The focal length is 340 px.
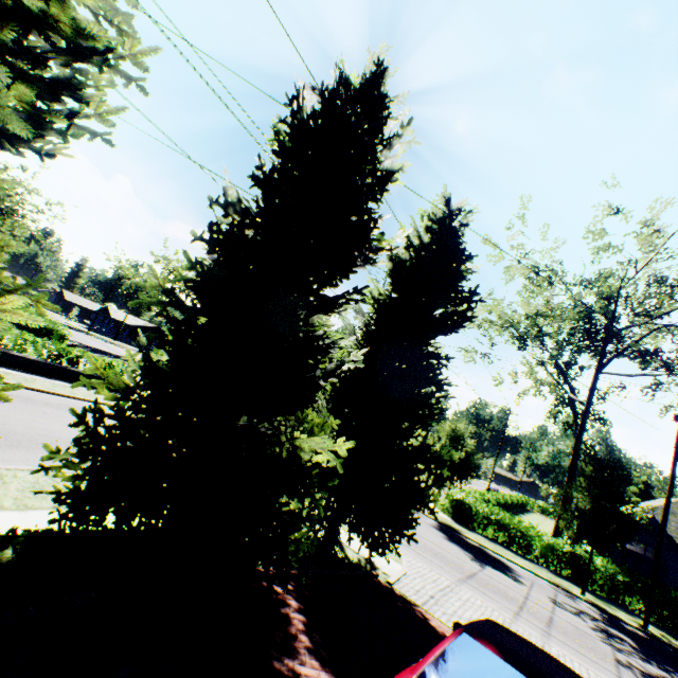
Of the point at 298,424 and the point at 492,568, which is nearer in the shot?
the point at 298,424

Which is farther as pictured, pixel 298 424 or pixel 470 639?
pixel 298 424

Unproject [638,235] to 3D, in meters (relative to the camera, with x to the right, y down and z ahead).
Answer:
(17.31, -5.97, 19.61)

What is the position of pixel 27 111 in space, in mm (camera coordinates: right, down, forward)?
(-2856, -2080, 3104)

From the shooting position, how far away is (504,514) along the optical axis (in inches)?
872

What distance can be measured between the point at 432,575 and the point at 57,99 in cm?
1493

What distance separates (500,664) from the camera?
2830mm

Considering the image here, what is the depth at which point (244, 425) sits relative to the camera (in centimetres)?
691

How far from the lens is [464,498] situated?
2398 centimetres

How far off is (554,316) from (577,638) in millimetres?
18207

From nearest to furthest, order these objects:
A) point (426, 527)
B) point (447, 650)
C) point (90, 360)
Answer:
point (447, 650), point (90, 360), point (426, 527)

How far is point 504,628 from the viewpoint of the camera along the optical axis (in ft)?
12.3

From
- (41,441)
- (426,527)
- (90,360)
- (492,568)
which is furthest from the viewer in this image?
(426,527)

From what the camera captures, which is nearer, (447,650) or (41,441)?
(447,650)

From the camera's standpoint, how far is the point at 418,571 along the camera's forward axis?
11602mm

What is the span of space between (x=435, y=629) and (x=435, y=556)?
256 inches

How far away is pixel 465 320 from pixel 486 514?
58.9 ft

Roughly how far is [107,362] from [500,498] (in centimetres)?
4019

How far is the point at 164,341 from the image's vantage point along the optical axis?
17.0 ft

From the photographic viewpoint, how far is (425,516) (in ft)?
69.6

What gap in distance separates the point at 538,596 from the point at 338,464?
46.3 ft

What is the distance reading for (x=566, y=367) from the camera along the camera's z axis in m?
27.8

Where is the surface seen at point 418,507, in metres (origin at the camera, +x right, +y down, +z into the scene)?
(2.33, 4.92, 9.87)
